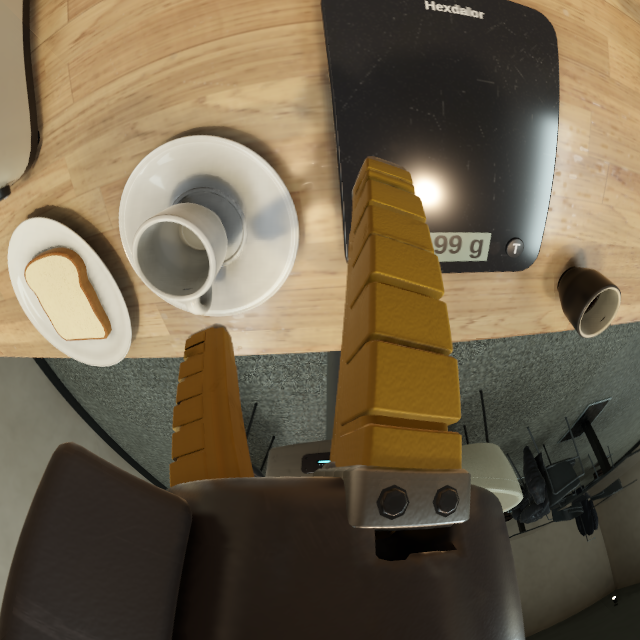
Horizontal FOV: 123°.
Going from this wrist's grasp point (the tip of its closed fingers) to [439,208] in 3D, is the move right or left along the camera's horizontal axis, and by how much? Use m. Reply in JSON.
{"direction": "right", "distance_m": 0.080}

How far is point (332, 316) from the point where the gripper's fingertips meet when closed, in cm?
13.1

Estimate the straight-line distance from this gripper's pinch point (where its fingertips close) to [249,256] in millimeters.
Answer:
114

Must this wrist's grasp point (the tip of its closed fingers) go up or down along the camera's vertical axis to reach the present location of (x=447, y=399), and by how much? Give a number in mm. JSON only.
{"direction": "down", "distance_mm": 16}

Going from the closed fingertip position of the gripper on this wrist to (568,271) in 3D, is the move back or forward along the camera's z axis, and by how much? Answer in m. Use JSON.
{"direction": "forward", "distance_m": 0.081}

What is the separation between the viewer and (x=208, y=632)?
0.020 meters

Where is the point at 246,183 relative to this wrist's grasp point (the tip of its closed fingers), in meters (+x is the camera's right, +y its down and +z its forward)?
(-0.055, -0.091, 0.046)

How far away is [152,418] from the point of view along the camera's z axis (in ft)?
6.860

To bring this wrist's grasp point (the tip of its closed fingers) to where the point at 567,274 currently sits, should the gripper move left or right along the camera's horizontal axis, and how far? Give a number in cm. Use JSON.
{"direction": "right", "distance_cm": 23.8}

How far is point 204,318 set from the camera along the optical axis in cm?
27.7

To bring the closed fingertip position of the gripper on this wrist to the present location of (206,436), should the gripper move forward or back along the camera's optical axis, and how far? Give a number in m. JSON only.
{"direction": "back", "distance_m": 0.051}

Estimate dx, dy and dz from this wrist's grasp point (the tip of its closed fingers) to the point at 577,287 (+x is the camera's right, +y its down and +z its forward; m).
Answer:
(0.229, -0.026, 0.058)

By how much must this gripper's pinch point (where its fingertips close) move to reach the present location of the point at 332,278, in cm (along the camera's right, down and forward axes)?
(0.6, -3.1, 10.7)

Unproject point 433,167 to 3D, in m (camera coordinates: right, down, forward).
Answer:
(0.075, -0.101, 0.171)

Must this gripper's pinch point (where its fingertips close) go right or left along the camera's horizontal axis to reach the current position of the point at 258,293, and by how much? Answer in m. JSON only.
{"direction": "left", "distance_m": 0.054}

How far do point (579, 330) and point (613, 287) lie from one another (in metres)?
0.053

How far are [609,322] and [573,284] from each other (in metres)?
0.063

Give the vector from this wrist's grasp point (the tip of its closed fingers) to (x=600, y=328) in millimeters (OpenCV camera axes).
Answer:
(274, 12, 63)

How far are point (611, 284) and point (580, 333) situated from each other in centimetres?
5.6

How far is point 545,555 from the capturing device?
351.8 cm
